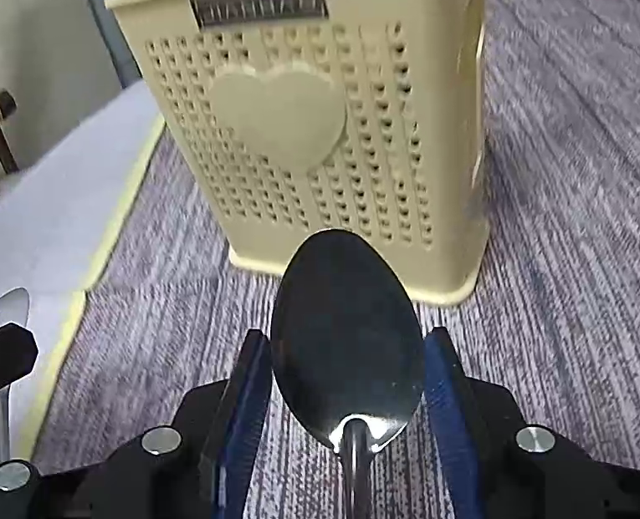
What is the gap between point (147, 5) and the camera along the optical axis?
17.0 cm

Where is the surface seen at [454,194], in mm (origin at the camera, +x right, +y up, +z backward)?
(50, 24, -188)

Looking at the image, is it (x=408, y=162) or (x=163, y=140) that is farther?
(x=163, y=140)

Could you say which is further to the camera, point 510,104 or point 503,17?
point 503,17

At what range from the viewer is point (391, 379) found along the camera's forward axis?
11.6 centimetres

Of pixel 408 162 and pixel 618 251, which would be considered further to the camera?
pixel 618 251

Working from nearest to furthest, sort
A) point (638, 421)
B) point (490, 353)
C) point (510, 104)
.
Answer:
point (638, 421) < point (490, 353) < point (510, 104)

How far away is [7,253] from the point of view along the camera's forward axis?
1.136ft

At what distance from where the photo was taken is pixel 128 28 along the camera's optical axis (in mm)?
183

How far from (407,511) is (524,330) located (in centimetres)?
9.3

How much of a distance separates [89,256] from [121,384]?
0.114m

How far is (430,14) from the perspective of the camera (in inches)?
5.24

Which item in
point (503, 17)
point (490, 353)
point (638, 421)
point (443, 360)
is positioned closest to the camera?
point (443, 360)

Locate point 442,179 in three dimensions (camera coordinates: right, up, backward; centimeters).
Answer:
(4.4, 2.9, -18.1)

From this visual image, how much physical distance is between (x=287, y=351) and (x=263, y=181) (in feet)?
0.390

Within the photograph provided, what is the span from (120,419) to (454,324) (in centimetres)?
16.1

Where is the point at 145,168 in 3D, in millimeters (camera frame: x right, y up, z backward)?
(-136, 69, -379)

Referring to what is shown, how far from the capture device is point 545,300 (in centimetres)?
21.7

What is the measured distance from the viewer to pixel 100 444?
0.214 meters

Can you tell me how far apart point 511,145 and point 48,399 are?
1.007 ft

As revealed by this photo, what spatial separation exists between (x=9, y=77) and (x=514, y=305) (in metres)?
0.967

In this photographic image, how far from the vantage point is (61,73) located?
89.0cm

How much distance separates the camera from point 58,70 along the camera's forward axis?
88.3cm
